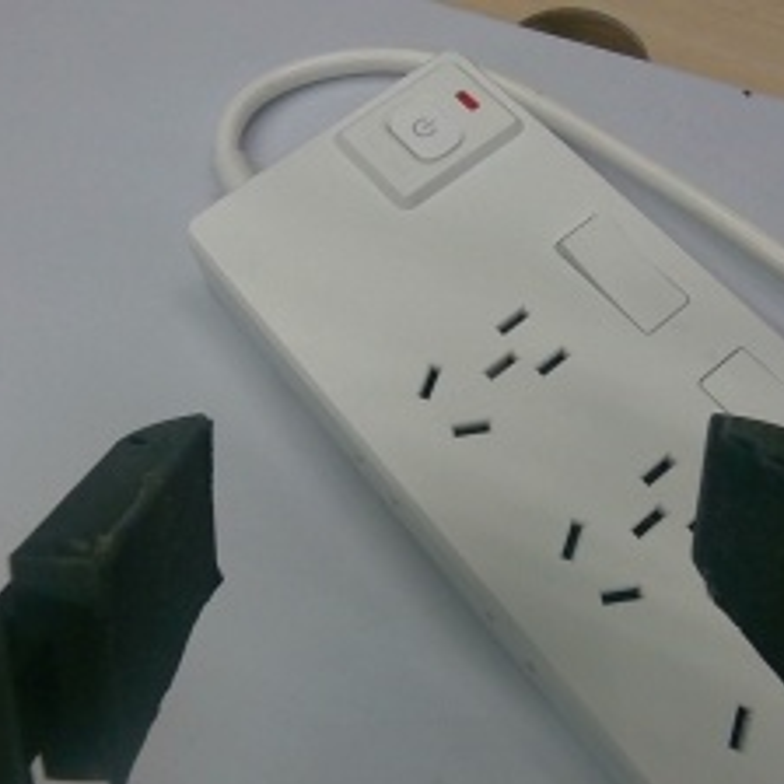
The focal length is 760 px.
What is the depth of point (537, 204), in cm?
17.7
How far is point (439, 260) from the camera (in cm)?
17.3
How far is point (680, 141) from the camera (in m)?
0.21
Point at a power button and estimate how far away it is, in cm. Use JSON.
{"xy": [428, 131], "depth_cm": 18.3}
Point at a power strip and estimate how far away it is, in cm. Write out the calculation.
Pixel: (516, 348)
Edges: (488, 626), (759, 324)
Size in the image = sqrt((759 - 488)^2 + (626 - 324)^2) = 406 px
Real size: about 8.7 cm
Depth = focal length * real size / size in the image = 760 * 8.7 / 406 = 16.3 cm
